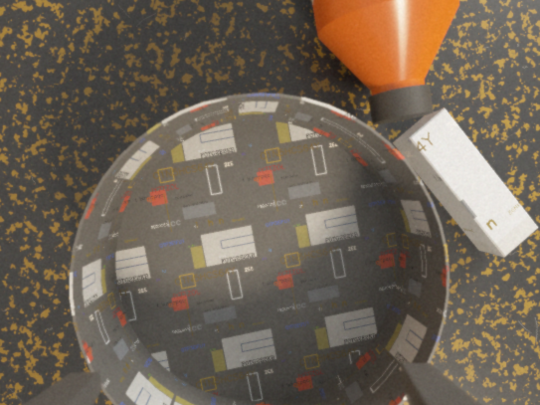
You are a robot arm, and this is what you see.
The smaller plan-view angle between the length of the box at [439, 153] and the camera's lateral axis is 50°.
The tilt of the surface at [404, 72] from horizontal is 35°.
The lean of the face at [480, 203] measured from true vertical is 90°.
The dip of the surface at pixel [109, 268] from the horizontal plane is 87°.
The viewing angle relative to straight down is 3°.
